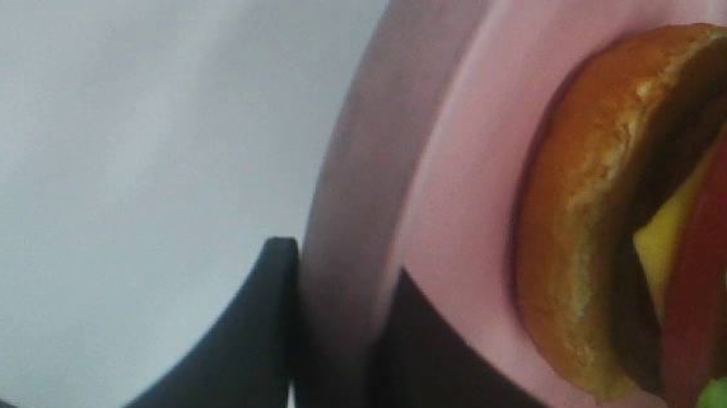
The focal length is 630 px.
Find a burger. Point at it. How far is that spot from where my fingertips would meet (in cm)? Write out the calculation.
Where the fingertips would meet: at (320, 282), depth ≈ 12.0 cm
Burger: at (620, 221), depth ≈ 13.9 cm
Forward = object depth − fingertip depth = 13.9 − 12.0 = 1.9 cm
Right of the fingertips ≈ 6.5 cm
Down from the fingertips ≈ -0.9 cm
Straight-line distance = √(forward² + right² + down²) = √(1.9² + 6.5² + (-0.9)²) = 6.8 cm
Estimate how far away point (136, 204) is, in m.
0.251
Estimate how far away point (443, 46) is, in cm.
7.8
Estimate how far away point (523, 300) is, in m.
0.153
